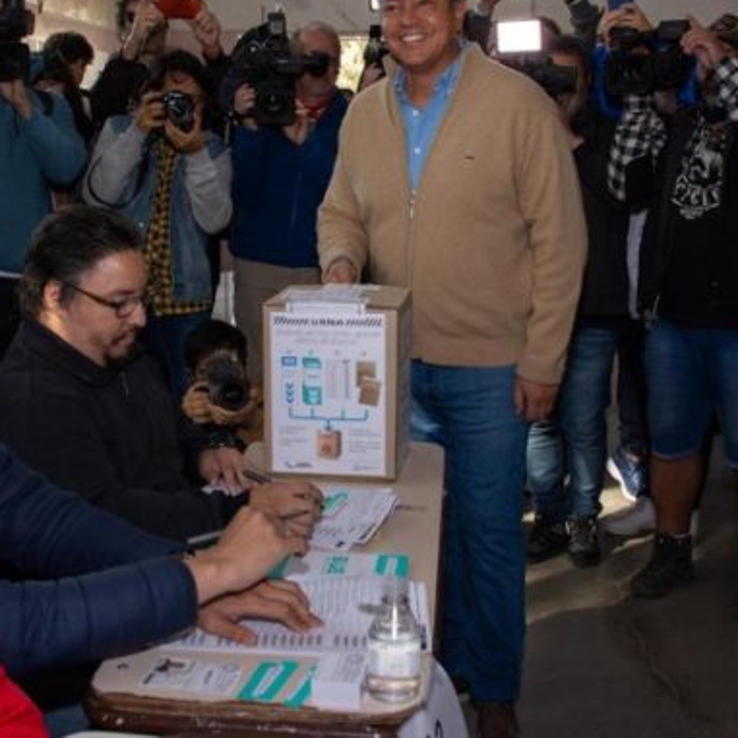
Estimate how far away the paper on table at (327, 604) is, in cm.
165.2
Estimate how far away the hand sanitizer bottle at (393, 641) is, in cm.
147.7
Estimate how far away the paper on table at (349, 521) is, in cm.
207.4
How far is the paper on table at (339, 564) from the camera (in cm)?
184.7
